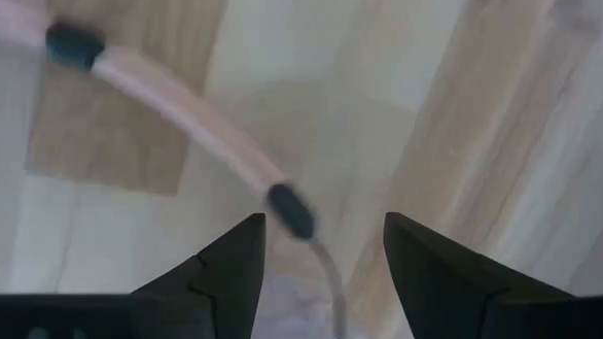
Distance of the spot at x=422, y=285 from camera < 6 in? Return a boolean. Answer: true
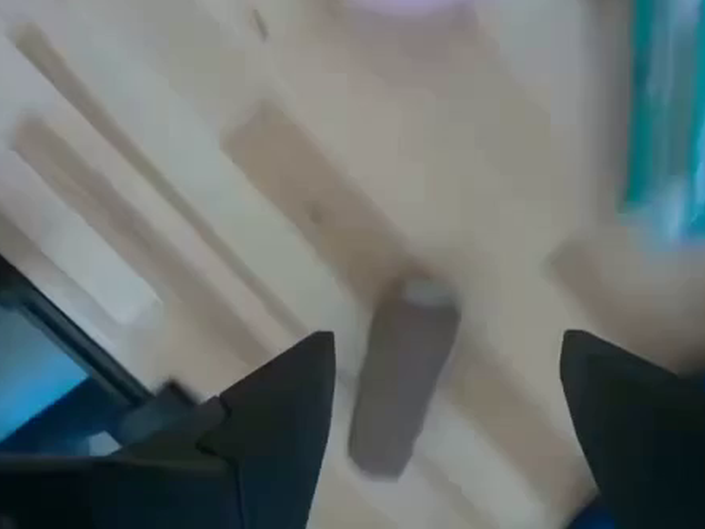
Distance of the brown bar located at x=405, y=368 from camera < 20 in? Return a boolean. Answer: true
